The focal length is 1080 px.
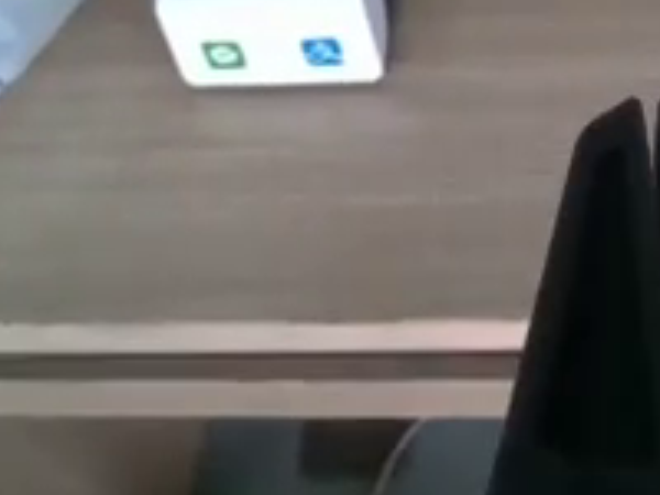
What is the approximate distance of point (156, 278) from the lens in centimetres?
47.6

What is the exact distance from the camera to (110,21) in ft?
1.833

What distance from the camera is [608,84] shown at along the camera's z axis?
0.480m

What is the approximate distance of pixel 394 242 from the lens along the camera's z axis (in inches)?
18.17

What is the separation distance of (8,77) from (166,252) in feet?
0.452

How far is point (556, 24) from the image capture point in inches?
19.85

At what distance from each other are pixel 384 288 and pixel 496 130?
9.0 centimetres

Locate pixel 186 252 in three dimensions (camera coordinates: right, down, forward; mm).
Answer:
(-57, 1, 480)

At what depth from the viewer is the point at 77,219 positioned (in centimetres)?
50.0

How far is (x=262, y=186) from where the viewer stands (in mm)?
489

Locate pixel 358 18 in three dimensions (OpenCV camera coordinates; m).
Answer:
(0.014, -0.100, 0.473)

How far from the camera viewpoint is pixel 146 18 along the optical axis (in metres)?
0.556

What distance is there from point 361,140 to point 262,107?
0.052 meters

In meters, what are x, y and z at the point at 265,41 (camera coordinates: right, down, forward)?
(-0.026, -0.092, 0.492)

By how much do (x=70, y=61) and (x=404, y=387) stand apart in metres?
0.224

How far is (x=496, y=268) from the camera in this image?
44.5 cm

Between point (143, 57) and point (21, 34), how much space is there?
66 millimetres
